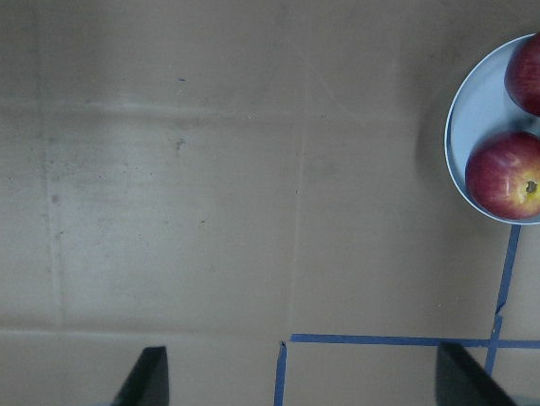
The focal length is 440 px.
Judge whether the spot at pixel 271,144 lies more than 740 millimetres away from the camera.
No
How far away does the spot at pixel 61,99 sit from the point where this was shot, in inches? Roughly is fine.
17 inches
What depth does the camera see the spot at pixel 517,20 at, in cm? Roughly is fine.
42 centimetres
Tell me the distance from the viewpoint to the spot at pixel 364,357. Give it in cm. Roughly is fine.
50 centimetres
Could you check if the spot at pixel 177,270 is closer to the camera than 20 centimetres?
No
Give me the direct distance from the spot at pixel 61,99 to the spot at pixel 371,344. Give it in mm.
416 millimetres
